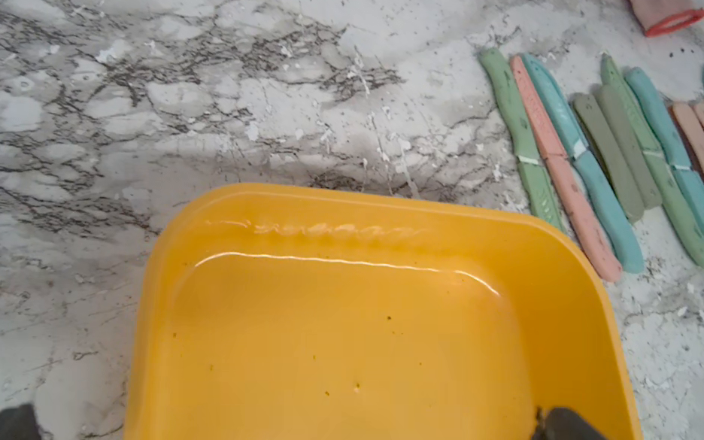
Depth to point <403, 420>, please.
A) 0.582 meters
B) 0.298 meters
B) 0.298 meters
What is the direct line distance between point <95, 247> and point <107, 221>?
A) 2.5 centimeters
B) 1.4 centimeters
B) 1.4 centimeters
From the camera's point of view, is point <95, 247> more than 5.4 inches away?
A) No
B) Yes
B) Yes
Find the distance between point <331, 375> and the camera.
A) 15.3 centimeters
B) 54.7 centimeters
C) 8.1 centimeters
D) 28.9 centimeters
D) 28.9 centimeters
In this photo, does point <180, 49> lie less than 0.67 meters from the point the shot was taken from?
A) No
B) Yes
B) Yes
